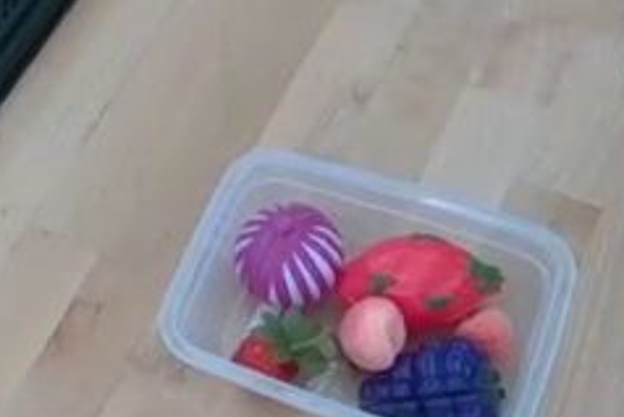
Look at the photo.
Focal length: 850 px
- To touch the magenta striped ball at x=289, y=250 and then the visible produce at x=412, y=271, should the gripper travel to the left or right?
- right
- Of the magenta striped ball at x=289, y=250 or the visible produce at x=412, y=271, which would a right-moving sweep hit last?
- the visible produce
